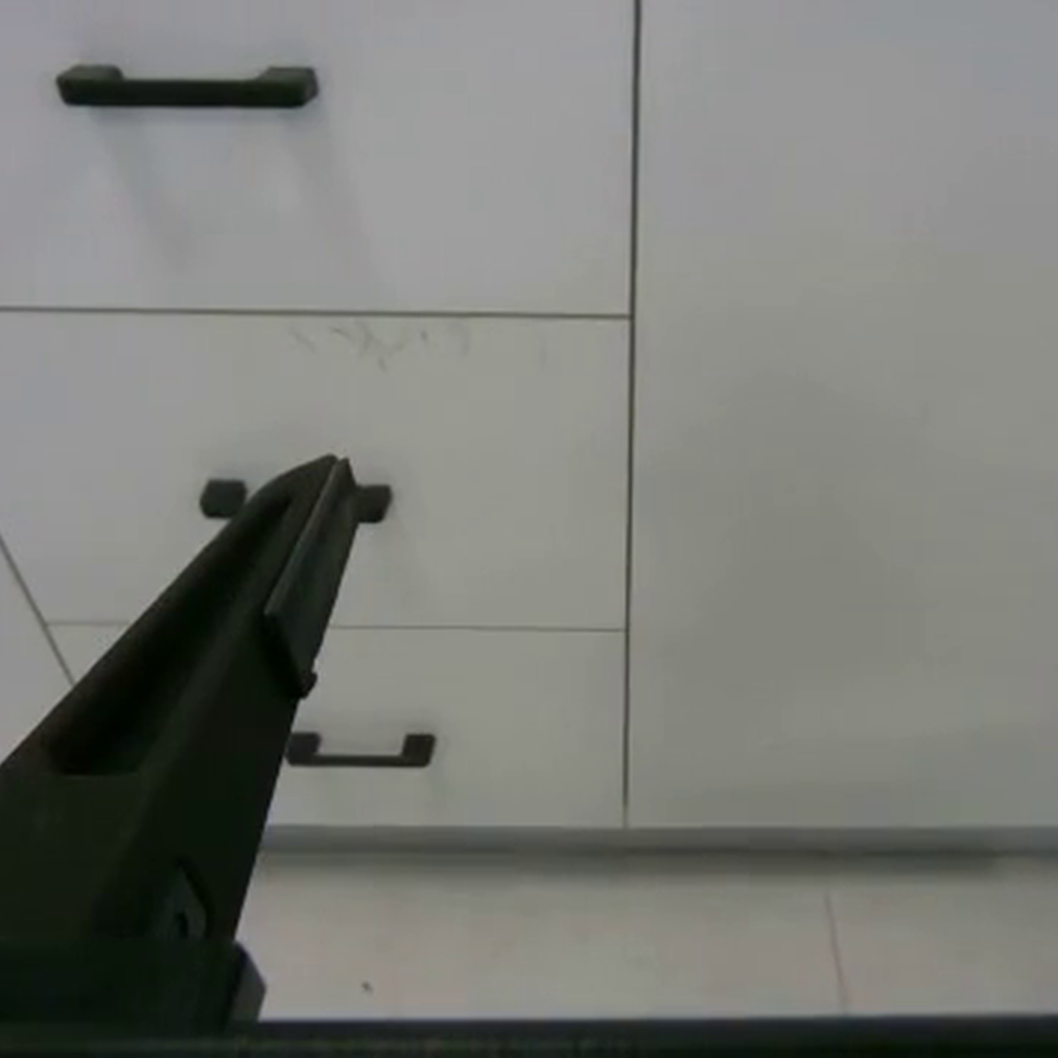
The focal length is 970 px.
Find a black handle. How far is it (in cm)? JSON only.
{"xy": [98, 86], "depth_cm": 39.8}
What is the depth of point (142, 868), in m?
0.075
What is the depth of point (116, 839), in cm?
7.3
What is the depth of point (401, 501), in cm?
55.4
